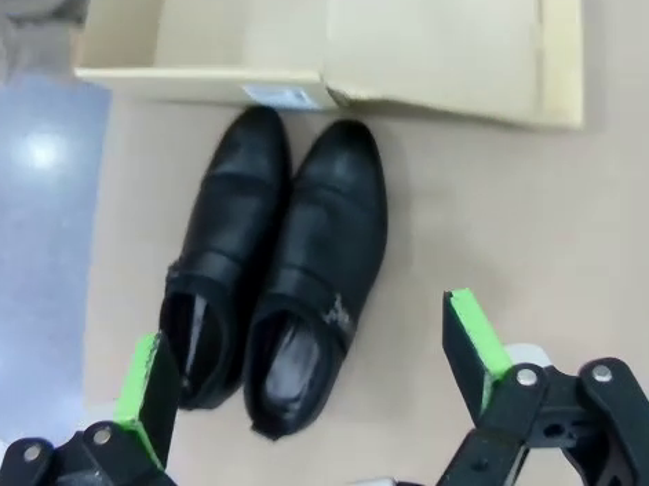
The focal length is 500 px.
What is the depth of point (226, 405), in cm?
46.5
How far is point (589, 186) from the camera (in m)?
0.38
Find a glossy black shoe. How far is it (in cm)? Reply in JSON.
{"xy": [217, 278], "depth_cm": 37.8}
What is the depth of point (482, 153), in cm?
41.0
